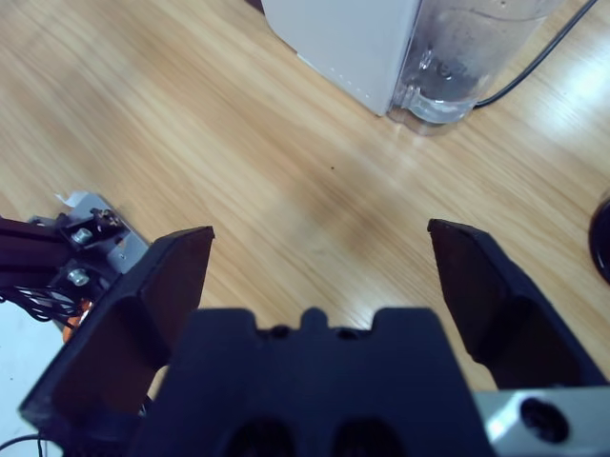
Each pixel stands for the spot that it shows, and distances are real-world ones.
The distance from the spot at (448, 144) to the spot at (148, 183) is 33.0 cm.
Straight-line distance, the spot at (390, 168) to the spot at (177, 137): 24.1 cm.
From the spot at (198, 203) to the spot at (223, 19) it is 22.9 cm.
Looking at the spot at (448, 144) and the spot at (126, 22), the camera sits closer to the spot at (448, 144).
The photo places the spot at (223, 19) at a depth of 33.9 cm.
The camera's distance to the spot at (148, 183) comes out to 31.9 cm.
